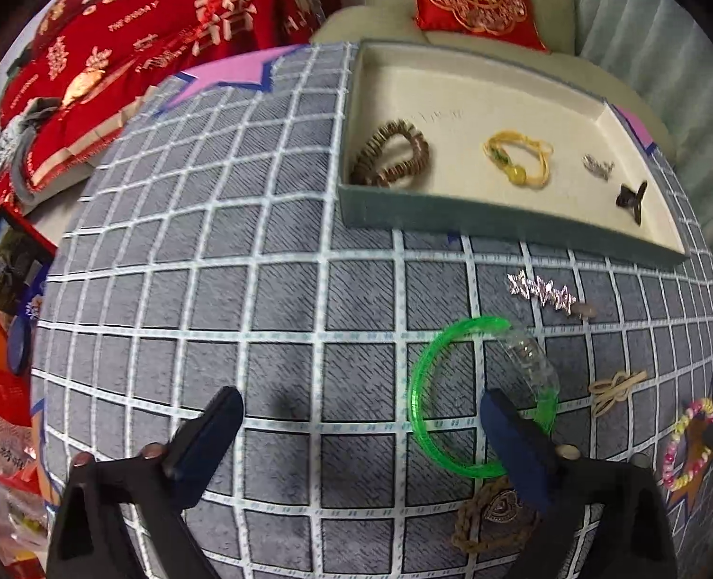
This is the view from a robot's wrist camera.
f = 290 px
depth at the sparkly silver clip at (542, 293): 139 mm.
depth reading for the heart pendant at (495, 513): 98 mm.
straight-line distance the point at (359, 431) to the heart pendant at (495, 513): 82 mm.
